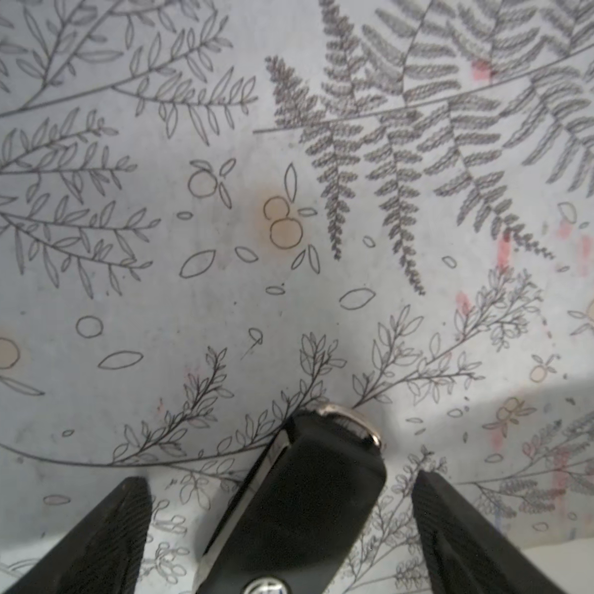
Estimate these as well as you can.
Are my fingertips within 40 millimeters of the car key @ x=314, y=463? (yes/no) yes
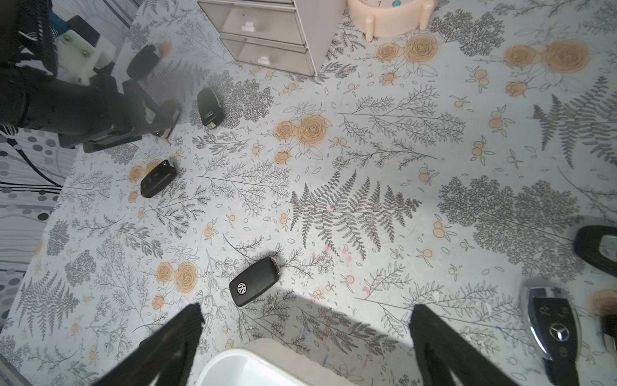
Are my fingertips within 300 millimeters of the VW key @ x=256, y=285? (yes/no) yes
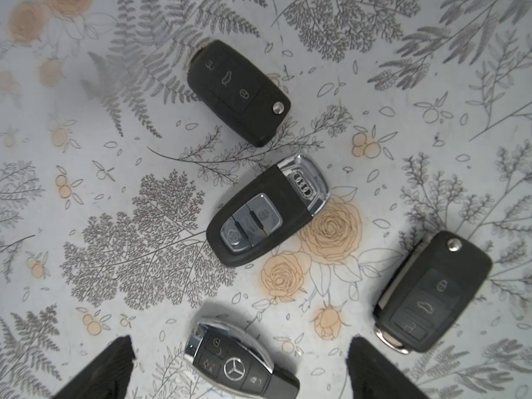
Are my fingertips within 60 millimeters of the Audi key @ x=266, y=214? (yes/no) no
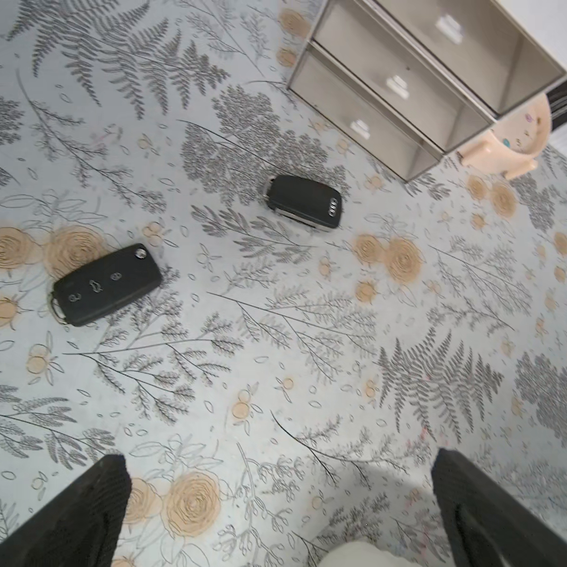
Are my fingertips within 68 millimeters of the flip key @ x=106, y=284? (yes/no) no
